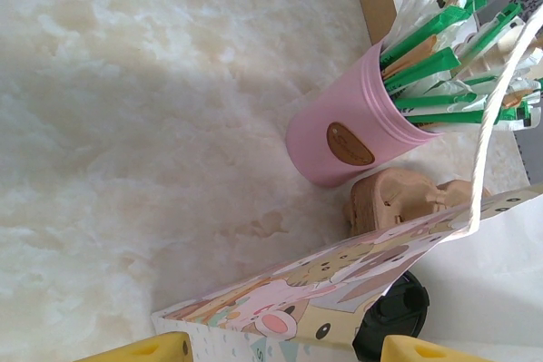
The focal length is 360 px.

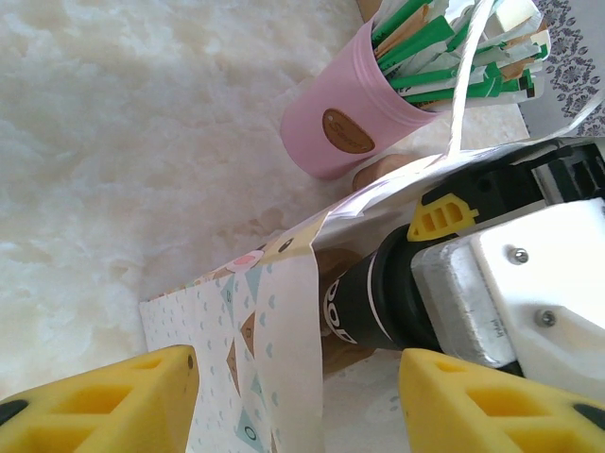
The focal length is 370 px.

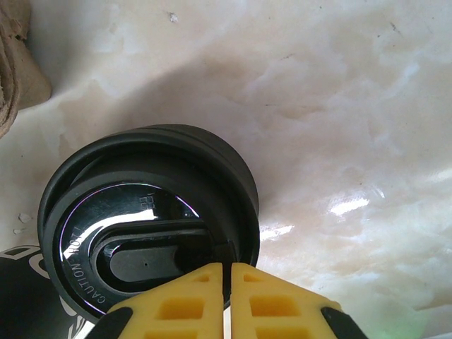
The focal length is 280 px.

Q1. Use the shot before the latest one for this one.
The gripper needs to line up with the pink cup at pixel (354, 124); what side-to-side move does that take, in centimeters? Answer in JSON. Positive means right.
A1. {"right_cm": 4.9}

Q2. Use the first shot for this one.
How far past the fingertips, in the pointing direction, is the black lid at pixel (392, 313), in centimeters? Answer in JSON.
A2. {"estimate_cm": 15.0}

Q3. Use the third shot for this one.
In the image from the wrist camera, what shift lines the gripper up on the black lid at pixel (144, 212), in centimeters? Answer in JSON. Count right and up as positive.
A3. {"right_cm": -3.0, "up_cm": 1.7}

